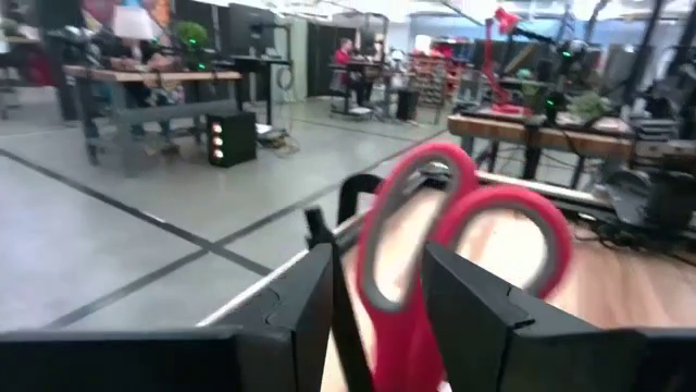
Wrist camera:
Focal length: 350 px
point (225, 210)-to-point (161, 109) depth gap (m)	0.59
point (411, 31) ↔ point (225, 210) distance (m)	4.31
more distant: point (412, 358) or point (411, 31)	point (411, 31)
